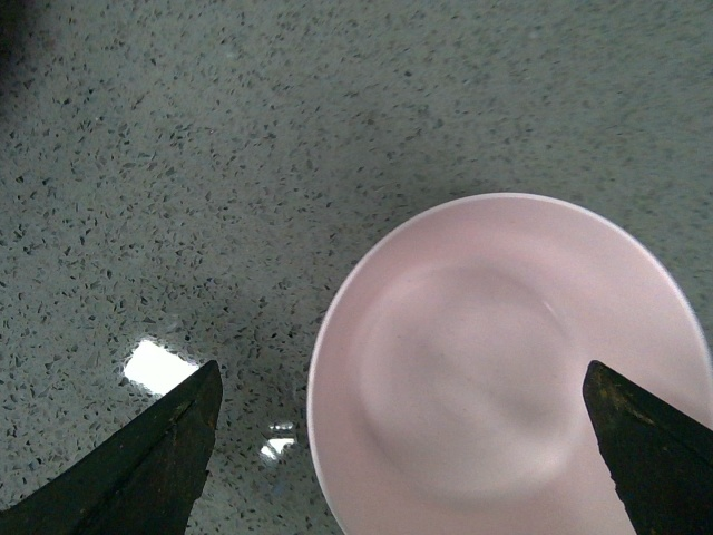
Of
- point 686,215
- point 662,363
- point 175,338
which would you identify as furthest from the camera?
point 686,215

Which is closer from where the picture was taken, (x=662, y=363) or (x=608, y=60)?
(x=662, y=363)

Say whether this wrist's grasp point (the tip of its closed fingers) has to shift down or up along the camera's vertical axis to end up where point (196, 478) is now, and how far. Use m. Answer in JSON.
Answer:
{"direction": "down", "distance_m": 0.019}

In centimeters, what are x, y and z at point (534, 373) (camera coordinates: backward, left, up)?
(-16.8, -6.8, -3.9)

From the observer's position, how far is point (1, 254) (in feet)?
0.517

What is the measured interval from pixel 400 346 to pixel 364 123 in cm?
9.0

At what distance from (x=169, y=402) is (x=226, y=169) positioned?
0.109 meters

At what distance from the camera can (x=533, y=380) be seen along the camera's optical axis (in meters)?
0.168

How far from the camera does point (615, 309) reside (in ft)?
0.498

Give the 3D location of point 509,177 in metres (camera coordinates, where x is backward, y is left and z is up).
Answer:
(-0.181, -0.063, 0.039)

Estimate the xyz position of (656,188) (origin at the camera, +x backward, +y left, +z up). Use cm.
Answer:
(-18.6, -12.7, 3.6)

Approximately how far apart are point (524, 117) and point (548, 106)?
0.041ft

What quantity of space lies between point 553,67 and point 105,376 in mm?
217

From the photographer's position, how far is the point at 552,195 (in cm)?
18.2

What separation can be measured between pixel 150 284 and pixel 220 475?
7.2cm

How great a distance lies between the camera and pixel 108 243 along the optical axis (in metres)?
0.161

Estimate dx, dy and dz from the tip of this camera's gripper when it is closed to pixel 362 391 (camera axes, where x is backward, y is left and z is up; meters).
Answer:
(-0.060, 0.006, -0.020)

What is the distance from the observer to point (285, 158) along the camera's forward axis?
173mm

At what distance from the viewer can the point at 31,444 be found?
150 millimetres

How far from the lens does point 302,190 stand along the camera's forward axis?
0.172 meters

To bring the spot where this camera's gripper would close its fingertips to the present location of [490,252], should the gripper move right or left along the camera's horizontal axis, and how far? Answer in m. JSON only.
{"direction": "right", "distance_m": 0.042}

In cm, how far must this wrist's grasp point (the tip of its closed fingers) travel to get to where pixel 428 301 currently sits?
7.2

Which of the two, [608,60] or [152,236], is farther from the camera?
[608,60]

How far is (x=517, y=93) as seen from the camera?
187 millimetres

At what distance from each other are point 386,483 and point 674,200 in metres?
0.165

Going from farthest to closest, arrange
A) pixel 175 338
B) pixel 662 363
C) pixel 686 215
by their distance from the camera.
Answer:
pixel 686 215, pixel 175 338, pixel 662 363
